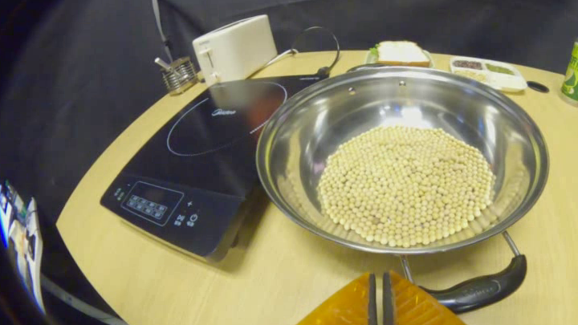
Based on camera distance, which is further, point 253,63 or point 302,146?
point 253,63

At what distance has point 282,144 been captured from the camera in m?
0.27

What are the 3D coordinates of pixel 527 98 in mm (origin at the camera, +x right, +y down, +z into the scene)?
(421, -151, 311)

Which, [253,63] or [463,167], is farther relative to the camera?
[253,63]

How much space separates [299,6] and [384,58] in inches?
16.76

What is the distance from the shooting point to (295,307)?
0.19m

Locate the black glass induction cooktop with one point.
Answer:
(197, 154)

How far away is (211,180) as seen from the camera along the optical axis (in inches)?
10.64

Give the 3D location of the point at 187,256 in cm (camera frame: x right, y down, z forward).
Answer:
(-12.5, 11.4, 26.3)

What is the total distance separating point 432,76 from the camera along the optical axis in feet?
0.91

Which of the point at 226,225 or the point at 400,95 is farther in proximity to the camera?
the point at 400,95

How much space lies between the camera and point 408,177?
0.795 feet

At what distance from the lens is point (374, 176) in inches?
10.11

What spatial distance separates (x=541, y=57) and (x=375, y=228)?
2.670 ft

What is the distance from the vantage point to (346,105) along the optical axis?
0.32 metres

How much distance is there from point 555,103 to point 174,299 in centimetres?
69.4

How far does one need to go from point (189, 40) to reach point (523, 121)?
1.01m

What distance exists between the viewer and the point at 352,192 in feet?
0.83
